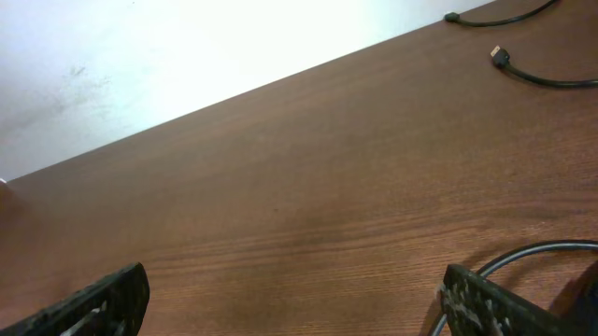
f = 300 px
**What translation of the gripper, in its own frame, lands the fingertips on the small plug at (499, 54), in centimetres? Tell me briefly.**
24.6 cm to the right, 4.4 cm up and 32.1 cm forward in the gripper frame.

